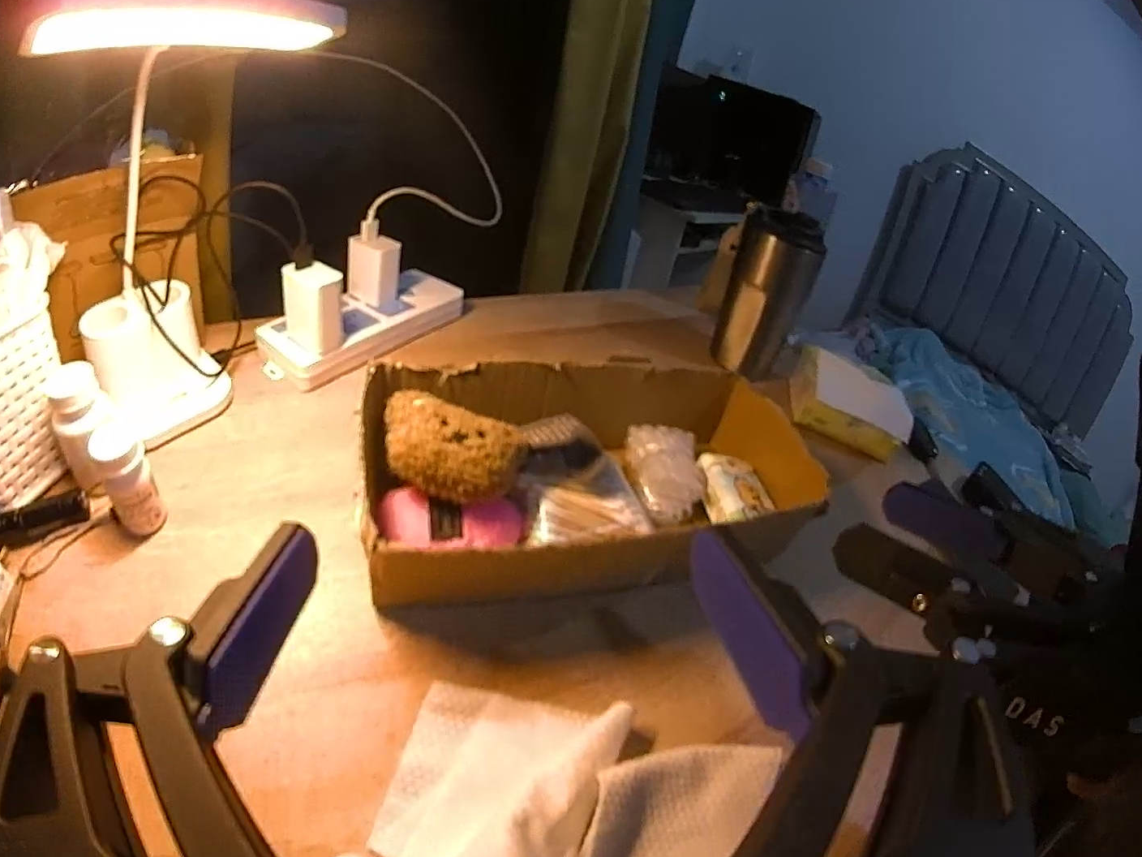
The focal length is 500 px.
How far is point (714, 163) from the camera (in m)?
1.584
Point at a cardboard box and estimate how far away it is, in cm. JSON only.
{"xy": [731, 419], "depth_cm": 34.2}
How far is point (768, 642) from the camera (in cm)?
7.2
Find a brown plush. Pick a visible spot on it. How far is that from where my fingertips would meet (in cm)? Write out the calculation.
Where the fingertips would meet: at (499, 525), depth ≈ 13.1 cm
Brown plush: at (461, 455), depth ≈ 22.8 cm
Ahead = object depth - fingertip depth = 22.8 - 13.1 = 9.7 cm
Right of the fingertips ≈ -1.8 cm
Down from the fingertips ≈ -0.7 cm
Distance = √(ahead² + right² + down²) = √(9.7² + (-1.8)² + (-0.7)²) = 9.9 cm
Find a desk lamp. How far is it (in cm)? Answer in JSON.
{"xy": [163, 389], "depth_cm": 29.4}
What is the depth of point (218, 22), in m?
0.139
